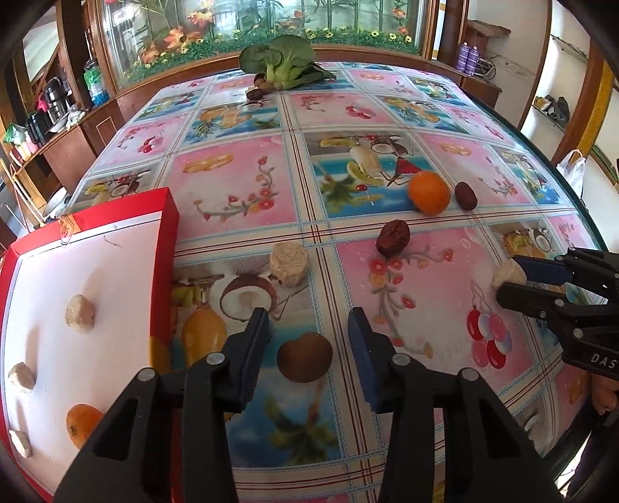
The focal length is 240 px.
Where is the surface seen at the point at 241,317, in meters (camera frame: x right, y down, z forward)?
(-0.037, 0.035, 0.128)

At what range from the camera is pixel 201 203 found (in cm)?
18.0

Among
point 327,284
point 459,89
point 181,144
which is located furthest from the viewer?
point 459,89

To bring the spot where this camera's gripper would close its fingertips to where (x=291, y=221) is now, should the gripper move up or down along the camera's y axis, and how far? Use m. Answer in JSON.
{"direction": "up", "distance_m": 0.059}

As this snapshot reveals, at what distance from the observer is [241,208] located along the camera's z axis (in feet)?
0.577

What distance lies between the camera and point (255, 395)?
10.4cm

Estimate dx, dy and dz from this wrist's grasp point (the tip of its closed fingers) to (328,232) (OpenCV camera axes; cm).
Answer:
(1.5, -5.0, 3.1)

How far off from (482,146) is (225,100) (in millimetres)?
413

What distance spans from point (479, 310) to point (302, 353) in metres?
0.120

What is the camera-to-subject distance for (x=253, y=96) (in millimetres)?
302

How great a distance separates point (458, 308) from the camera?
0.418 feet

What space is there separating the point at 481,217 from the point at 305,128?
0.683 feet

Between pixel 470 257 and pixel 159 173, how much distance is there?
0.989ft

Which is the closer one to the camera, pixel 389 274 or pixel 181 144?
pixel 389 274

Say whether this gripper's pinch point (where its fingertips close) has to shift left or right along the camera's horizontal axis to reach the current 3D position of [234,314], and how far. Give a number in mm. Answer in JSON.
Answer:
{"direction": "left", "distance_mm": 41}

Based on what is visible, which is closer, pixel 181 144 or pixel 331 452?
pixel 331 452

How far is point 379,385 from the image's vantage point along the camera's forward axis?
0.068 metres

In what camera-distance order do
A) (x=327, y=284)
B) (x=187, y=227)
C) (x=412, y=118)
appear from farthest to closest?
(x=412, y=118), (x=187, y=227), (x=327, y=284)

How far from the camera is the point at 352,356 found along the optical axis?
0.380 feet

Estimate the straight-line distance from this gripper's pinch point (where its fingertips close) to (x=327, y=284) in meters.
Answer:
0.024

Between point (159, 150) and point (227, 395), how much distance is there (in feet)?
0.967

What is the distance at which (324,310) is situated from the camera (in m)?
0.131

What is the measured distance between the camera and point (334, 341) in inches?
4.75

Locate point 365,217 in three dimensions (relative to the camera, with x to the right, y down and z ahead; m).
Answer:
(0.043, -0.028, 0.169)

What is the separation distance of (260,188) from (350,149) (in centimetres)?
10.2

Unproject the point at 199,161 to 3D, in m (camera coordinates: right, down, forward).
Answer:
(-0.111, -0.097, 0.215)
